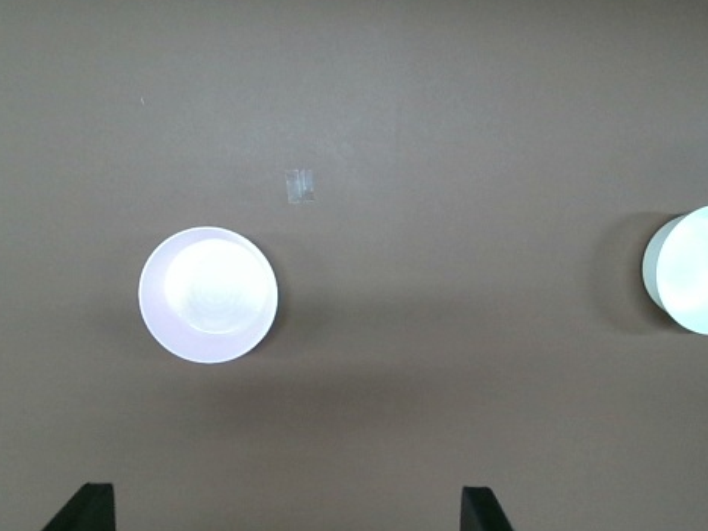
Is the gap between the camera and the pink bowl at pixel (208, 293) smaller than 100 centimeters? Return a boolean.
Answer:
True
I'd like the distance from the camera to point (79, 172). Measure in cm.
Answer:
Roughly 52.6 centimeters.
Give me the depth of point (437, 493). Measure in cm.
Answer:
Roughly 57.9 centimeters.
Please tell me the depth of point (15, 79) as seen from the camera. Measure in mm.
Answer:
Roughly 513 millimeters.
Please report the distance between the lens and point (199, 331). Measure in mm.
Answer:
Roughly 545 millimeters.
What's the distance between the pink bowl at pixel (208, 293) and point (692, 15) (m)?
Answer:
Roughly 0.512 meters.
